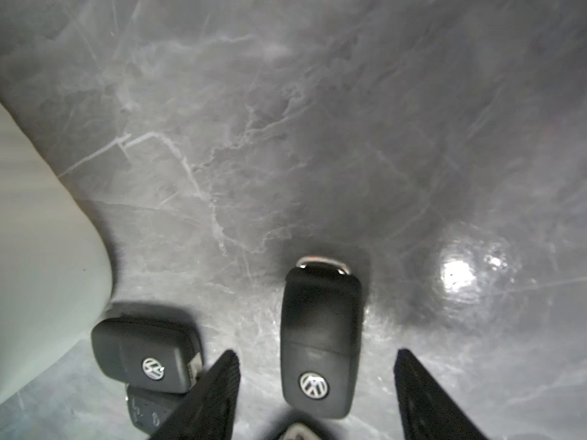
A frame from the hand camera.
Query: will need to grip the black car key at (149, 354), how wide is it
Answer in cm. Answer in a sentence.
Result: It's about 3.5cm across.
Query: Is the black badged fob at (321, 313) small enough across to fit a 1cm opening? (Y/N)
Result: N
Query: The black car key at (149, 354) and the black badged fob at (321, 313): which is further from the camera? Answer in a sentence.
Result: The black car key sits farther back.
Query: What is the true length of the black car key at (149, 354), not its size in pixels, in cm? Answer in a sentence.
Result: I'd guess 6.3cm.
